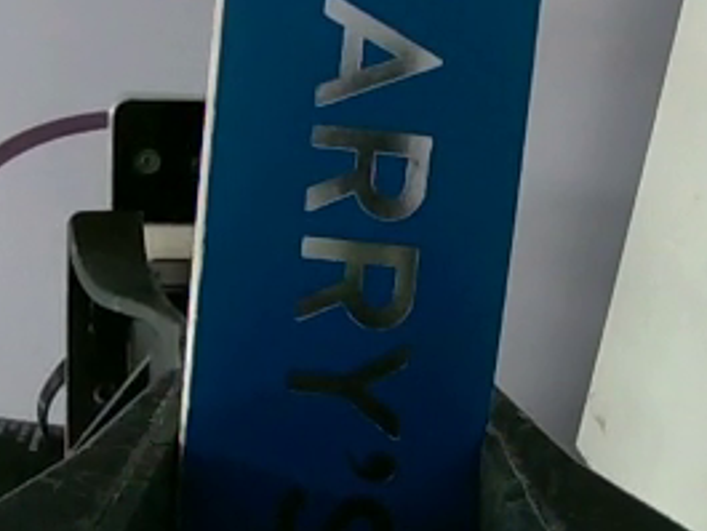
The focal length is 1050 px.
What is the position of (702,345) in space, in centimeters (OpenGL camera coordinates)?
(16.2, -3.7, -49.2)

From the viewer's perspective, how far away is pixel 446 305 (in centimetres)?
11.3

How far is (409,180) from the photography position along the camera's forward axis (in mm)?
112

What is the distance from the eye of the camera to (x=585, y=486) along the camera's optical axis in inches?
3.91

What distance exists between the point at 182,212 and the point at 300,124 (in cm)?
21.9

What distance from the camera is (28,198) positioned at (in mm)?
608

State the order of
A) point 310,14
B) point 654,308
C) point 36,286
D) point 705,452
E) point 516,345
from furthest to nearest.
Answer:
point 516,345 > point 36,286 > point 654,308 > point 705,452 > point 310,14

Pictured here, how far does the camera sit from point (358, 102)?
0.111 m

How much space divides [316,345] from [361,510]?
19mm

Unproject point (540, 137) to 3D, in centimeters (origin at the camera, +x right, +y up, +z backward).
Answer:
(11.2, 7.7, -63.3)

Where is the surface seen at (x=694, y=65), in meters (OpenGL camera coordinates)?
(0.177, 0.104, -0.546)

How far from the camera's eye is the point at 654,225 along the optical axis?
567 mm

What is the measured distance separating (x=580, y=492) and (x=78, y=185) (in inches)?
21.44

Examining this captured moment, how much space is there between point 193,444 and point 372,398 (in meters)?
0.020

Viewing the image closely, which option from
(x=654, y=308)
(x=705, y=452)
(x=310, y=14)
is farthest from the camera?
(x=654, y=308)

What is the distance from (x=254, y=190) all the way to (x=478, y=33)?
1.14 inches

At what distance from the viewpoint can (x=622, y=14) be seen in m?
0.619

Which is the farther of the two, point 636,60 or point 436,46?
point 636,60

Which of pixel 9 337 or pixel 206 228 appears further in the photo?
pixel 9 337

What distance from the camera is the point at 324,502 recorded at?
11.5 cm

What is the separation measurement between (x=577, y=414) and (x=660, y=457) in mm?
162

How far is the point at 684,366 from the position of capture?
50.7 centimetres

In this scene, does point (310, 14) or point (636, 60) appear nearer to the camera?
point (310, 14)
